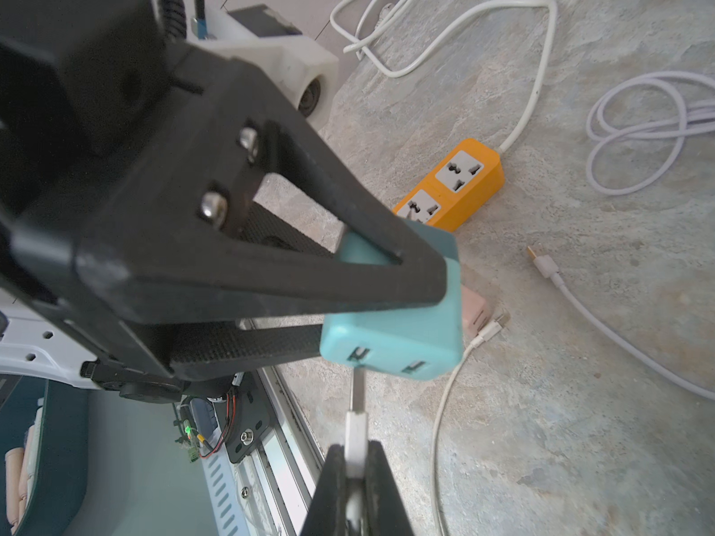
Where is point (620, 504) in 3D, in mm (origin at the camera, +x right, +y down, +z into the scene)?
(159, 133, 177)

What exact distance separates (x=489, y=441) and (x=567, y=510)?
5.5 cm

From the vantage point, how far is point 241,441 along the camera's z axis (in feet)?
1.060

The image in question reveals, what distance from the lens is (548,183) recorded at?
0.906 ft

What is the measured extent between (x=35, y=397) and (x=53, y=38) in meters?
0.910

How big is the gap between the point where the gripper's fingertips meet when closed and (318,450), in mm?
232

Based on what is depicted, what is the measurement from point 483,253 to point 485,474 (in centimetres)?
16.9

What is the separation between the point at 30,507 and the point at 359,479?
0.599 m

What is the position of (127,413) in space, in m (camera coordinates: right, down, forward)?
(-0.379, 0.224, 0.475)

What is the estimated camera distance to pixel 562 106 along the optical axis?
29.8 cm

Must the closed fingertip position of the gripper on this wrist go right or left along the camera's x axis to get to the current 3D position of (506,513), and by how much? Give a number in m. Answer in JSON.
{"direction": "right", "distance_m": 0.104}

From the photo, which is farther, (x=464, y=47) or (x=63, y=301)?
(x=464, y=47)

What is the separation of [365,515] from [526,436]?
0.623 feet

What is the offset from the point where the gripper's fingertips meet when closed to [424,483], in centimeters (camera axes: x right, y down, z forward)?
(5.4, 10.5, 13.9)

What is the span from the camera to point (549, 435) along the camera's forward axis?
0.675 feet

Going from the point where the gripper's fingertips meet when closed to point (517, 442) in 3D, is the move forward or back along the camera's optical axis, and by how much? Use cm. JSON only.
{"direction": "forward", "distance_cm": 12.1}

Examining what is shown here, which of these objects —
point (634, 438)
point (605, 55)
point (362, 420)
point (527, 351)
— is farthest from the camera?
point (605, 55)

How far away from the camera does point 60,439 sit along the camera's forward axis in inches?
17.98

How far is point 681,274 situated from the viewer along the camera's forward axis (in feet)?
0.675

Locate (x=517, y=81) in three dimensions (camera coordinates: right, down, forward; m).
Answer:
(0.172, -0.186, 0.336)

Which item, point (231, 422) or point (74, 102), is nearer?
point (74, 102)

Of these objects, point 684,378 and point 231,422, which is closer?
point 684,378

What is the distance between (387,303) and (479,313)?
6.74 inches

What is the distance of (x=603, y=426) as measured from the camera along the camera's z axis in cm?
19.4

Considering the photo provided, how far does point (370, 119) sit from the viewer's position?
446 mm

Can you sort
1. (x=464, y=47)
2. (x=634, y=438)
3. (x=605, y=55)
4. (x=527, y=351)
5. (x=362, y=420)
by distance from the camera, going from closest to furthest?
(x=362, y=420) → (x=634, y=438) → (x=527, y=351) → (x=605, y=55) → (x=464, y=47)

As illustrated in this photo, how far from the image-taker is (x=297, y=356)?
120mm
